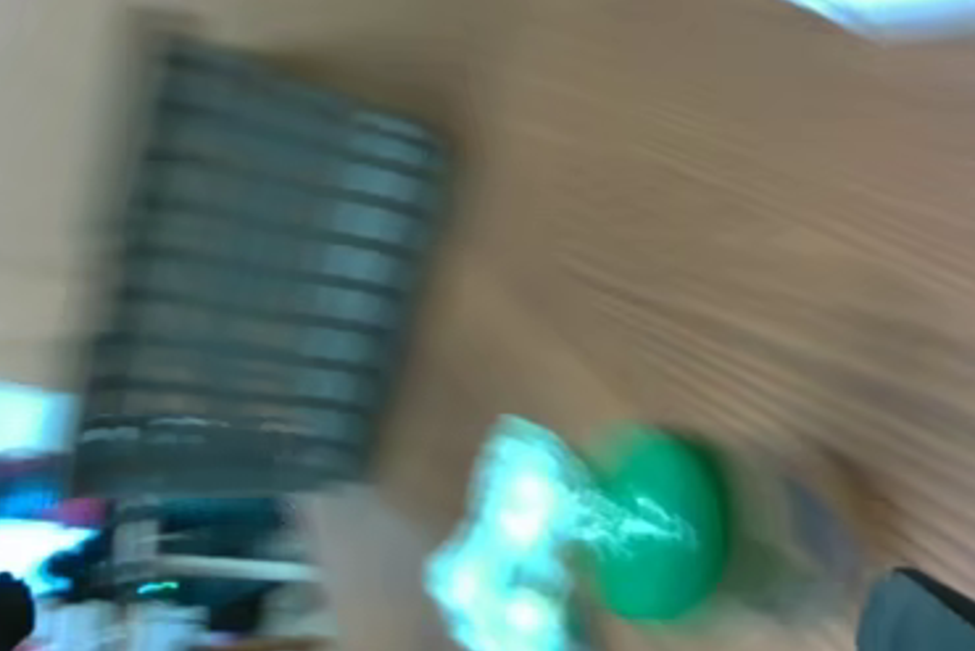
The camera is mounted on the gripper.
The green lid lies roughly 19.3 cm from the fingertips.
